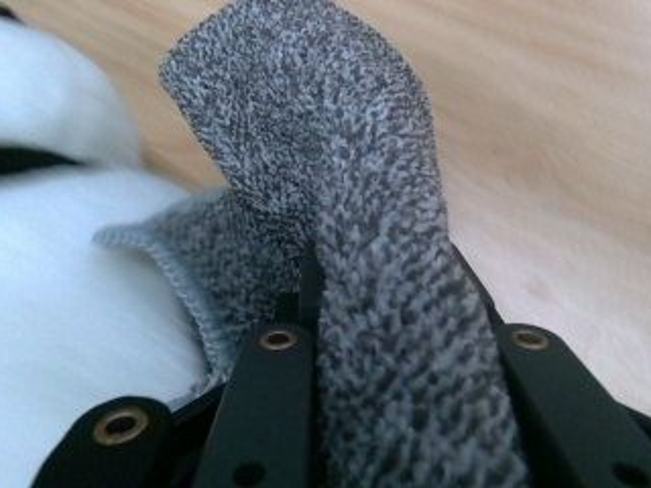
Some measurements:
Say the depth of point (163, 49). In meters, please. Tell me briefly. From where the picture was taken, point (163, 49) is about 0.227 meters away.
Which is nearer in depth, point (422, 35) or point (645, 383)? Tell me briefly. Checking point (422, 35) against point (645, 383), the one with less depth is point (645, 383).
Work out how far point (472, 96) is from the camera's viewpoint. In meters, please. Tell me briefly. The camera sees point (472, 96) at a depth of 0.182 meters.
